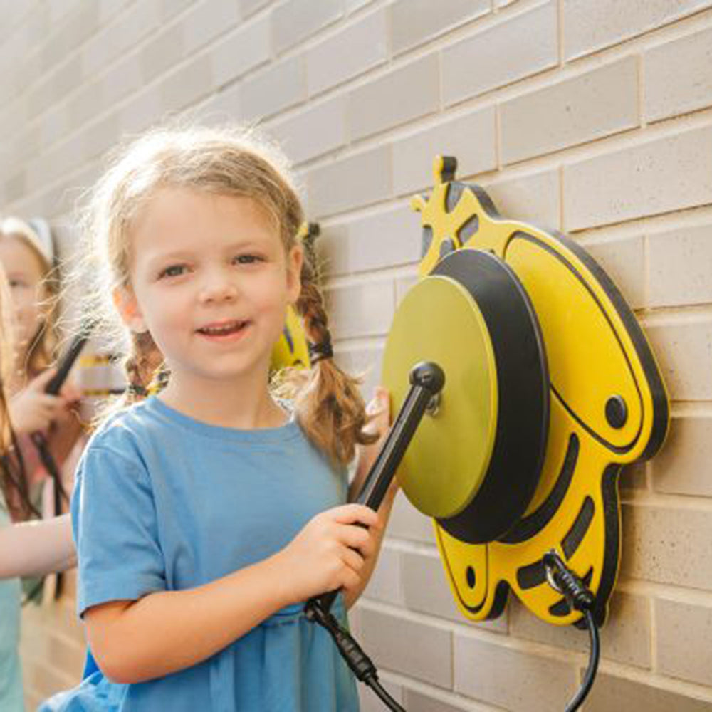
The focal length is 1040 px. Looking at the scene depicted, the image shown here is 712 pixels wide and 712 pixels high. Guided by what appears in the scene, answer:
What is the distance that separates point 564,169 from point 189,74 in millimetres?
938

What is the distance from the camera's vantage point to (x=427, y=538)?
127 centimetres

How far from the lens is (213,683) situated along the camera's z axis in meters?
0.96

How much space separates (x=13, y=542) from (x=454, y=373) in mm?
694

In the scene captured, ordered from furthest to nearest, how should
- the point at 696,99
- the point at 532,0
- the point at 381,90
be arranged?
the point at 381,90, the point at 532,0, the point at 696,99

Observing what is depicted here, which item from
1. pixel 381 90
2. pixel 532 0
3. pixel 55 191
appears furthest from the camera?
pixel 55 191

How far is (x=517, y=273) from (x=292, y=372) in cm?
41

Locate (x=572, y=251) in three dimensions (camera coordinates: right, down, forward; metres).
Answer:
(0.21, -0.10, 0.99)

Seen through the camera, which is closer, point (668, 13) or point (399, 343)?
point (668, 13)

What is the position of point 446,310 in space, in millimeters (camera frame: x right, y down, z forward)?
(92, -47, 1065)

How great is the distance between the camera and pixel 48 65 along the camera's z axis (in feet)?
7.76

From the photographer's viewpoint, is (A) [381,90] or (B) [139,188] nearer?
(B) [139,188]

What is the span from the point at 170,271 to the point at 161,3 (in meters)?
1.06

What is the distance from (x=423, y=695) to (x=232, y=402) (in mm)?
481

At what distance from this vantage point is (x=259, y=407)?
1.07 meters

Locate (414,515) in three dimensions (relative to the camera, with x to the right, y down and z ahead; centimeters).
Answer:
(7, 20, 129)

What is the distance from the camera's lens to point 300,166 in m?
1.49

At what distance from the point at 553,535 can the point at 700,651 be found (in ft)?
0.57

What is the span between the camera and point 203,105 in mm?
1738

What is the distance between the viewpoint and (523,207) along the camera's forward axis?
3.62 ft

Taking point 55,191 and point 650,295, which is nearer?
point 650,295

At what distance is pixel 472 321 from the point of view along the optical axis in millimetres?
1016

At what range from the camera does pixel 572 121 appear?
1035 mm
